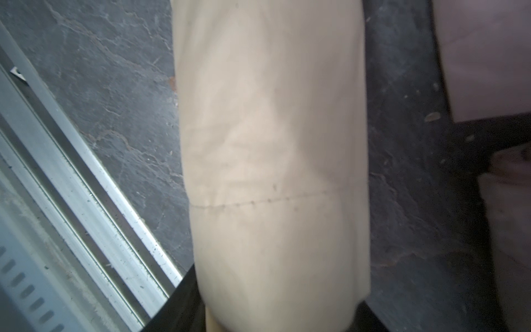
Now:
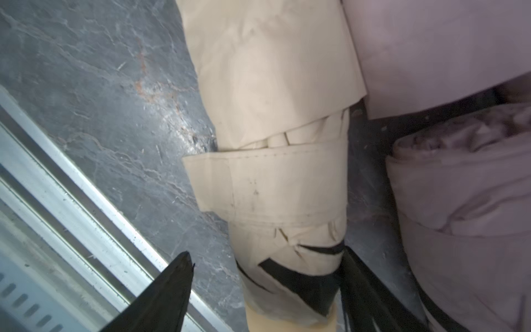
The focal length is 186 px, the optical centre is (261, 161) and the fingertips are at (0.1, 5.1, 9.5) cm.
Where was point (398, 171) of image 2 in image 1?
[508, 195]
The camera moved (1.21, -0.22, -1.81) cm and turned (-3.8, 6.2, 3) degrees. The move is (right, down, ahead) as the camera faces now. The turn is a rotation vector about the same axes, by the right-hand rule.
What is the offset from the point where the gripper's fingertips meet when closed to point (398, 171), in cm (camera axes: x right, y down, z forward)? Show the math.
Match in image 1: (508, 195)
Lens distortion: small
Corrected for the turn = (508, 195) rotated by (3.8, -6.2, -3) degrees = (459, 168)
Parallax in x = 459 − 398 = 61 px
Pixels from centre = 459 − 261 = 198 px
Depth = (focal length × move right − pixels from centre × move ahead) ÷ parallax = (186 × 1.21 − 198 × (-1.81)) ÷ 61 = (225.06 − (-358.38)) ÷ 61 = 583.44 ÷ 61 = 9.6 cm
Right of the camera = (x − centre x) × depth ÷ focal length = (398 − 261) × 9.6 ÷ 186 = 7.1 cm
Down from the camera = (y − centre y) × depth ÷ focal length = (171 − 161) × 9.6 ÷ 186 = 0.5 cm
Offset = (right, down, depth) − fingertips = (7.1, 0.5, 9.6) − (0.1, 5.1, 9.5) = (7.0, -4.6, 0.1) cm
Between the fingers? no
